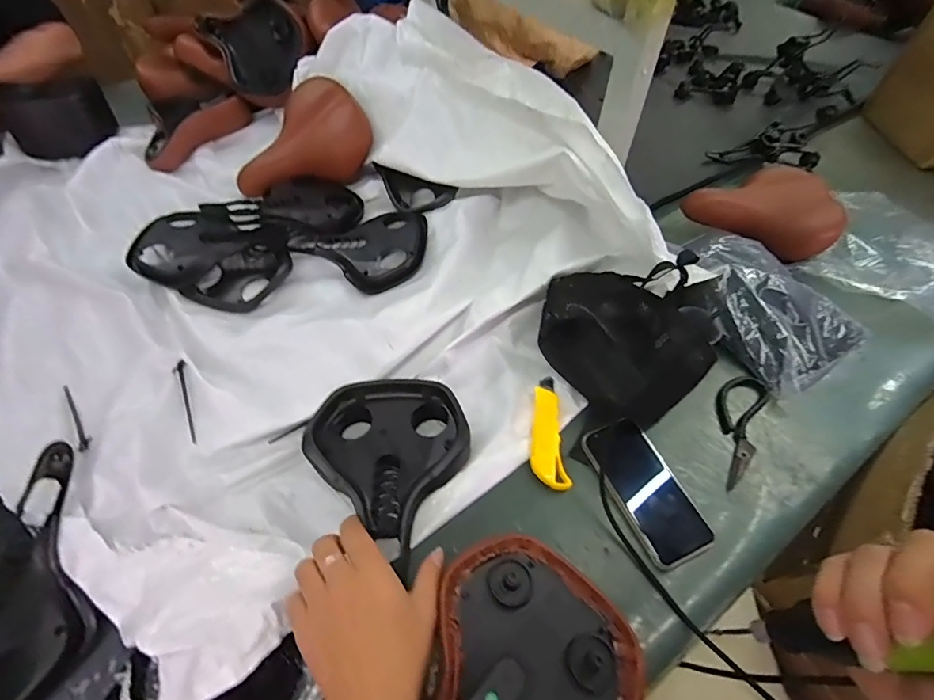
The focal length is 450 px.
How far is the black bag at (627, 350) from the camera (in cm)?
58.0
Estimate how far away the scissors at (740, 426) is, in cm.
57.4
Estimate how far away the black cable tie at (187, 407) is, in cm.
54.7
